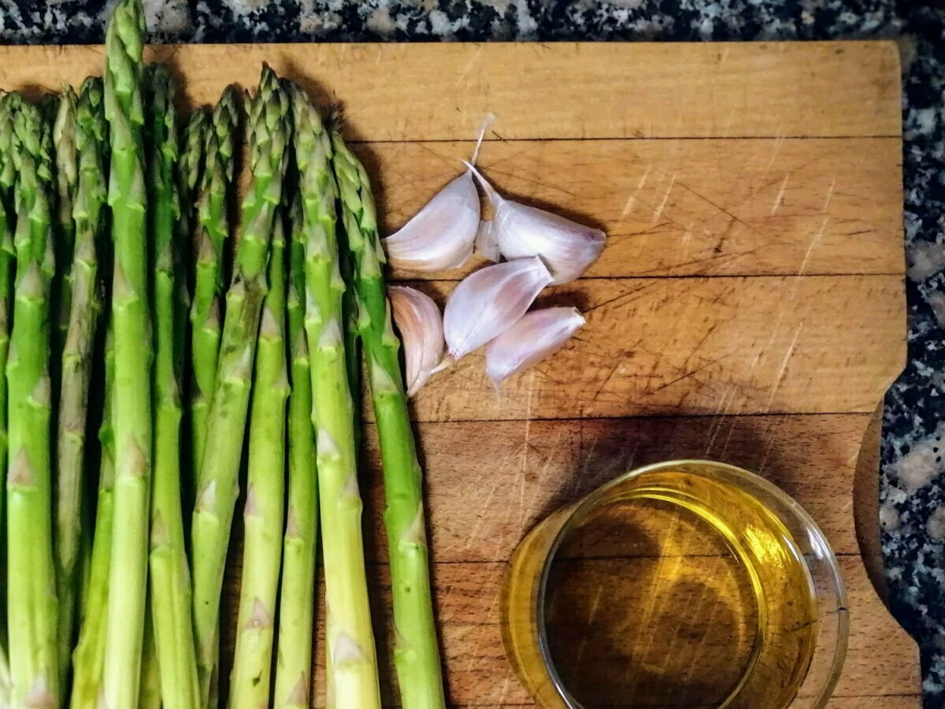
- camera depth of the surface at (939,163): 37.8 centimeters
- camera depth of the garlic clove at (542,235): 34.4 centimeters
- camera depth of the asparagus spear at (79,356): 32.1 centimeters
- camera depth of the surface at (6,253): 32.8 centimeters
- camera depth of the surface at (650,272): 35.5 centimeters
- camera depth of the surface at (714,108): 36.0 centimeters
